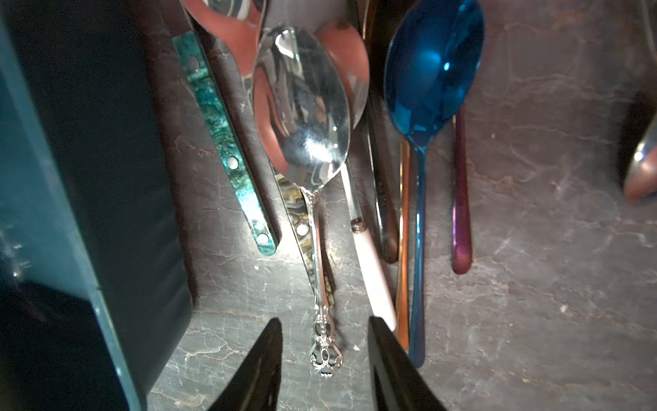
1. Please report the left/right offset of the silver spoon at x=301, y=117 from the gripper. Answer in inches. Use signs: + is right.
-0.4
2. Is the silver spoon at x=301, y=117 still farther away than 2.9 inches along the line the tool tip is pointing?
No.
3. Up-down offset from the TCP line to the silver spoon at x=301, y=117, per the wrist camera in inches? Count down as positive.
-2.9
